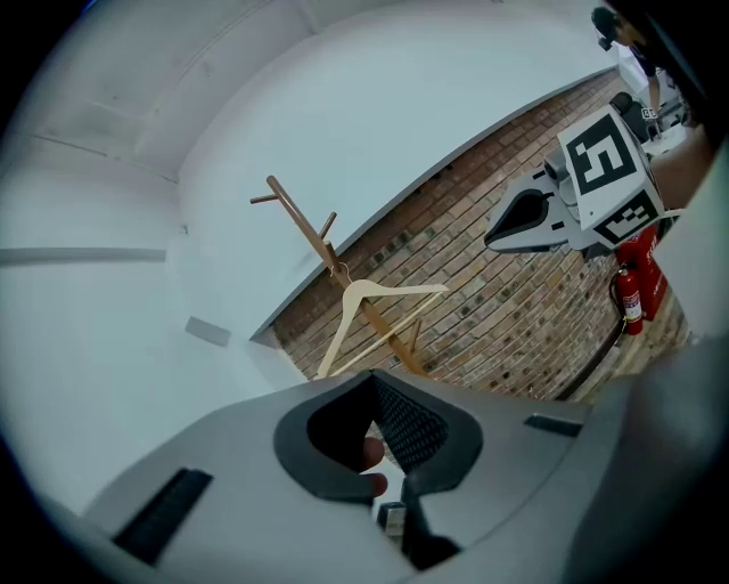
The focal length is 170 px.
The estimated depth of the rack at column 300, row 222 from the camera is 17.2 inches.
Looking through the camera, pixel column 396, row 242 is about 26.7 inches away.
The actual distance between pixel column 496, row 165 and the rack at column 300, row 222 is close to 32.8 inches.
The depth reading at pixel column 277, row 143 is 23.8 inches.
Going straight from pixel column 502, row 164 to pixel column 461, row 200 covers 11.4 inches.
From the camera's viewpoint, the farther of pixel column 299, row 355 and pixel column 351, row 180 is pixel column 299, row 355.
